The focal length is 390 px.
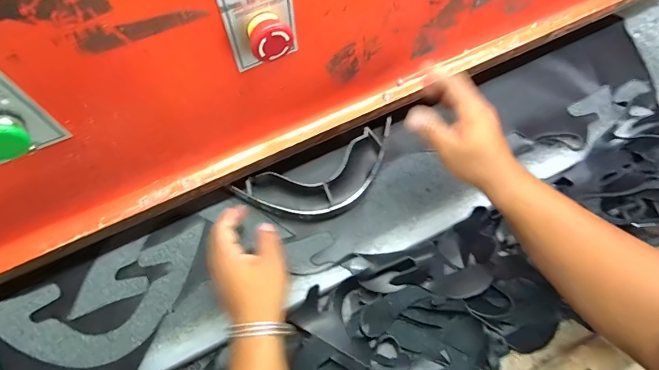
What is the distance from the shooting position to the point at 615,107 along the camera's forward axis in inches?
22.56

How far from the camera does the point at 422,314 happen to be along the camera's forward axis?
0.468 metres

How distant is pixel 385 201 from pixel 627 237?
25.8 centimetres

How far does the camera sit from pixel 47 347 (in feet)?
1.428

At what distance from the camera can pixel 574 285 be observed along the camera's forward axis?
0.372 m

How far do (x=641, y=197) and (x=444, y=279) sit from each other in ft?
0.966

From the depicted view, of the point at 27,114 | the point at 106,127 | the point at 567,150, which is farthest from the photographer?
the point at 567,150

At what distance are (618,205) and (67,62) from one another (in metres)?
0.628

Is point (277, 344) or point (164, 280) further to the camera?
point (164, 280)

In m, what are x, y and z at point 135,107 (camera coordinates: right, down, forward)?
(-0.174, -0.069, 0.345)

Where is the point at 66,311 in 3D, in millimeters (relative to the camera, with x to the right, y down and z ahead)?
(-310, 149, 454)

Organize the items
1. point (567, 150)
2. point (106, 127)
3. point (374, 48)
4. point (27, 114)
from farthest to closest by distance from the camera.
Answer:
1. point (567, 150)
2. point (374, 48)
3. point (106, 127)
4. point (27, 114)

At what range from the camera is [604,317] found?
0.358m

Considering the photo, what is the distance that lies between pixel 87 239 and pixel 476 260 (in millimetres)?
468

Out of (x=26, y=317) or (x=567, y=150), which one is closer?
(x=26, y=317)

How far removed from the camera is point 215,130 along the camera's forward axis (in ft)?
1.378

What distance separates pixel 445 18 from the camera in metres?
0.442

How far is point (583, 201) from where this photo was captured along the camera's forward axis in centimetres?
50.6

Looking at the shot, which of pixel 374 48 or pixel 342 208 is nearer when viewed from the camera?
pixel 374 48

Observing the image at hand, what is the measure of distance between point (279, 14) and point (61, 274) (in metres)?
0.409

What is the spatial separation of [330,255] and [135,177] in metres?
0.244

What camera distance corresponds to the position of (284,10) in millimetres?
327

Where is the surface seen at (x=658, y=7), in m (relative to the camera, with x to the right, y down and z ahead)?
(0.568, -0.306, 0.666)
